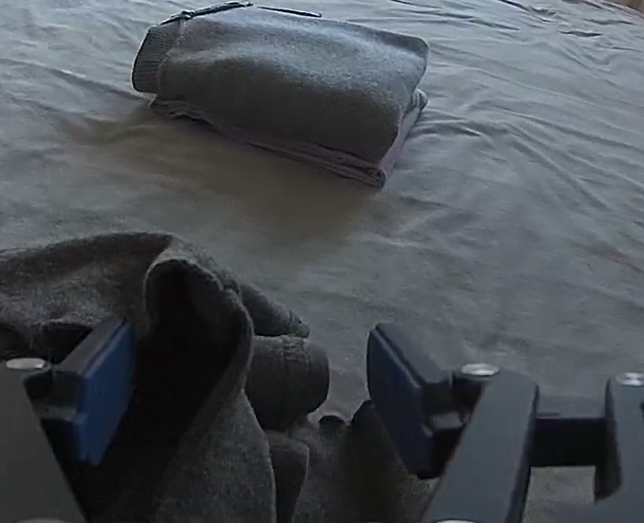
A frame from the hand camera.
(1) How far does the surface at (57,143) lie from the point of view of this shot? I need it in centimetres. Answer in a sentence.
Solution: In this image, the depth of the surface at (57,143) is roughly 44.5 cm.
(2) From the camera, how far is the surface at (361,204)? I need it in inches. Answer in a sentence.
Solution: The range from the camera to the surface at (361,204) is 18.2 in.
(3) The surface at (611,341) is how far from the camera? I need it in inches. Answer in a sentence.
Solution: The surface at (611,341) lies at roughly 15.2 in from the camera.
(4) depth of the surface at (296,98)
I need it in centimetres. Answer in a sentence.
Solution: The surface at (296,98) has a depth from the camera of 47.1 cm.
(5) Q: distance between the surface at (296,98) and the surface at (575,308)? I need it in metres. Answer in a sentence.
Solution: The surface at (296,98) and the surface at (575,308) are 0.230 m apart.
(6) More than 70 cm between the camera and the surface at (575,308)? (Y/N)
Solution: N
